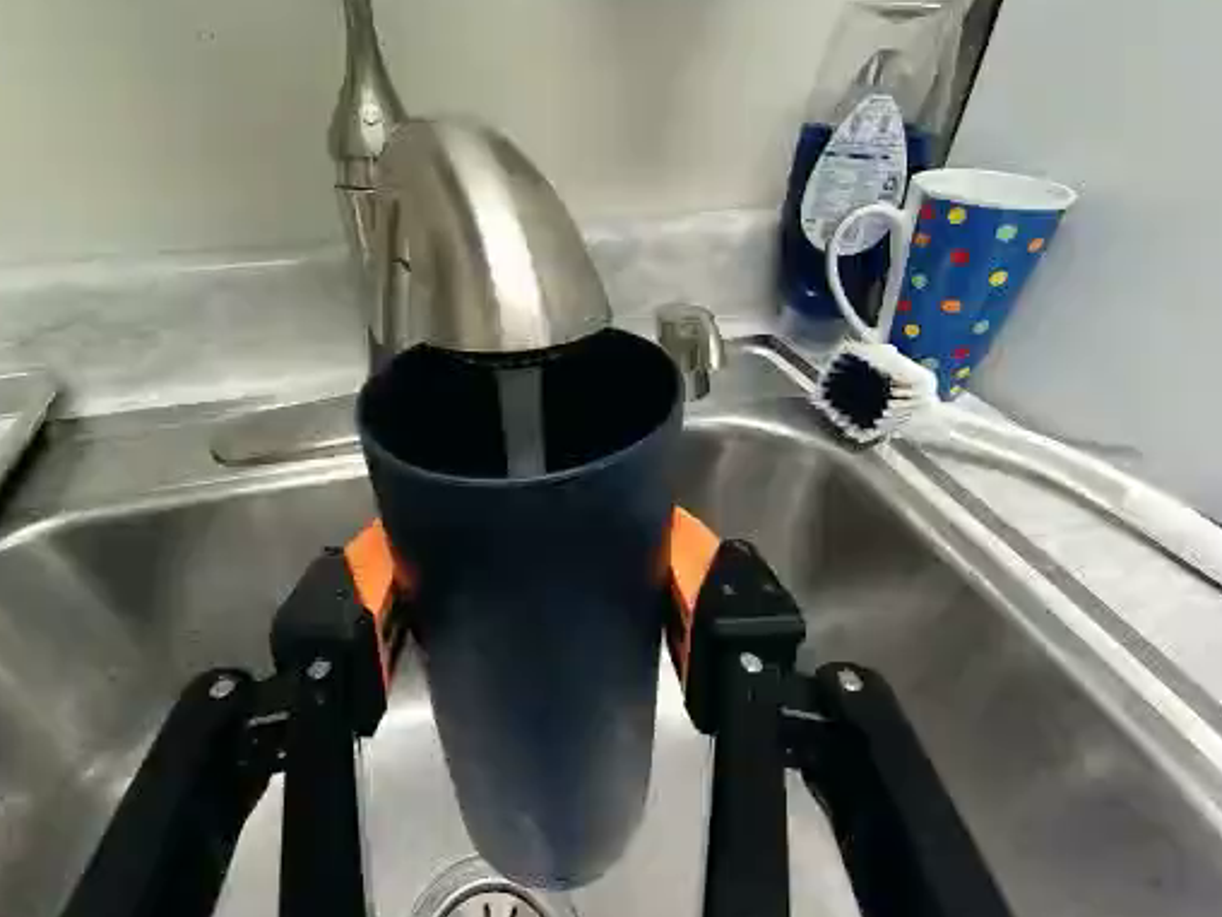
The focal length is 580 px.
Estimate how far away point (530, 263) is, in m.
0.141
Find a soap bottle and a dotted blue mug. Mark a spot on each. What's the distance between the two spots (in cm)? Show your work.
Soap bottle: at (862, 140), depth ~ 39.0 cm
Dotted blue mug: at (975, 229), depth ~ 33.7 cm
Offset in the image plane ~ 8.6 cm
Depth offset = 39.0 - 33.7 = 5.3 cm
Total distance = sqrt(offset in the image plane**2 + depth offset**2) = sqrt(8.6**2 + 5.3**2) = 10.1 cm
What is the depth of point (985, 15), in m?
0.403
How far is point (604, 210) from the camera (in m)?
0.460
